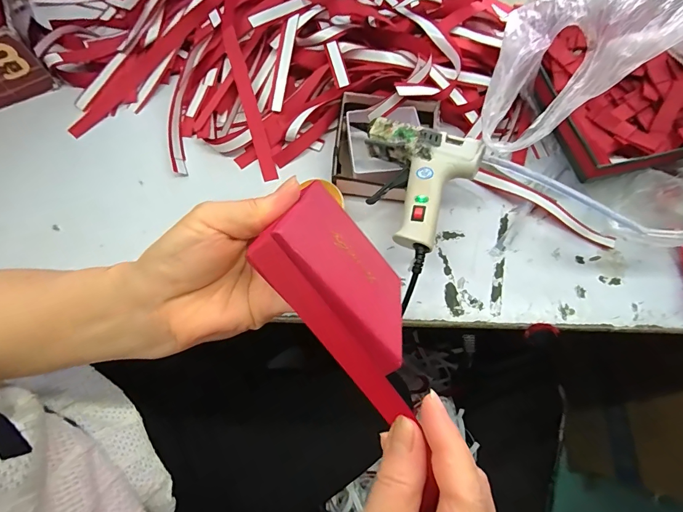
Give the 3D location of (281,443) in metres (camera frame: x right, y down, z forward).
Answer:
(-0.071, 0.224, 0.453)

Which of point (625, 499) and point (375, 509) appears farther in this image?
point (625, 499)

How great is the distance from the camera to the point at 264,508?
1.368 ft

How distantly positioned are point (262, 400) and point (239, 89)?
0.366 meters

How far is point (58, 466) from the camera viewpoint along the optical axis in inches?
10.04

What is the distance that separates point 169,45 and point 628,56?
448 mm

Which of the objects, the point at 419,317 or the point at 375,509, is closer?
the point at 375,509

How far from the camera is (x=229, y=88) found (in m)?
0.415

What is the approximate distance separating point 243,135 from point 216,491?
39.2cm

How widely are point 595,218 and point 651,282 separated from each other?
0.081 meters

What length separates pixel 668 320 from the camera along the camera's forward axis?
1.186 ft

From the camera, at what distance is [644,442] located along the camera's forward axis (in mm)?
673

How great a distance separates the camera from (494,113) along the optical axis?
1.087 ft

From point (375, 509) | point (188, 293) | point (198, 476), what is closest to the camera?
point (375, 509)

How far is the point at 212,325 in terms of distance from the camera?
7.63 inches

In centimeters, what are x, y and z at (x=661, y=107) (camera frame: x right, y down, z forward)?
(31.6, -14.7, 37.5)

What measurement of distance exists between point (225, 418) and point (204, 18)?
1.521 ft

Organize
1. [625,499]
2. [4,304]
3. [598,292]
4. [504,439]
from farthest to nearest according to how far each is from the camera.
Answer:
[625,499] → [504,439] → [598,292] → [4,304]

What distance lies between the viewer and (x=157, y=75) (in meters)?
0.436

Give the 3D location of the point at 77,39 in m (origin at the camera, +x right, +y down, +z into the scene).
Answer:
(-0.305, -0.250, 0.437)

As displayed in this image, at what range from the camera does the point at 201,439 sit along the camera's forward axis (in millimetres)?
440

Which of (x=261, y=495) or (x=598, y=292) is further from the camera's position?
(x=261, y=495)

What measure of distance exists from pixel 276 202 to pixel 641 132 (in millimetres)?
385
